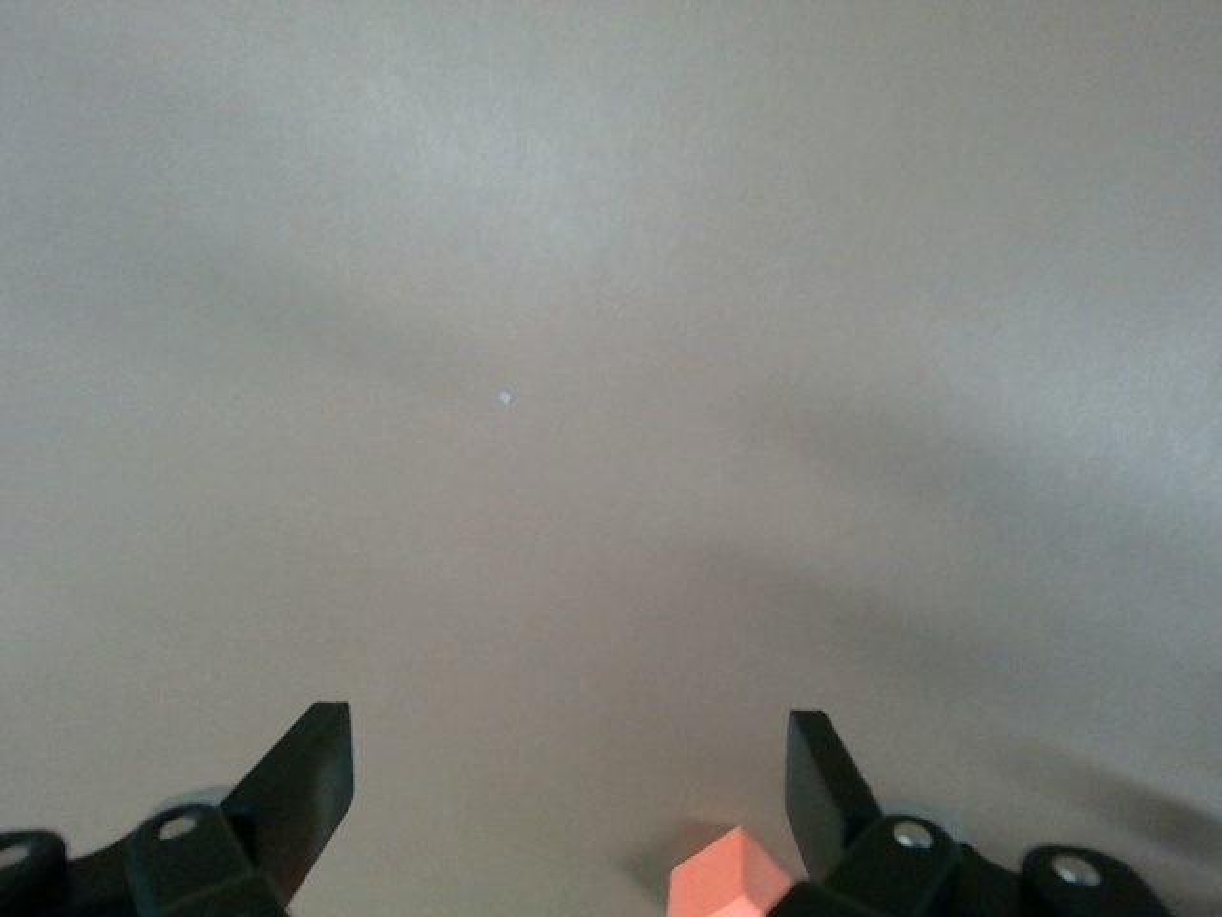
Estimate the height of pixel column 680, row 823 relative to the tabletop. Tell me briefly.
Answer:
It's 0 millimeters up.
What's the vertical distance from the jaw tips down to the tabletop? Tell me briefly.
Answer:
I'd estimate 277 millimeters.
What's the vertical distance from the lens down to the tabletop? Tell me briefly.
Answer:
The camera is at 420 millimeters.
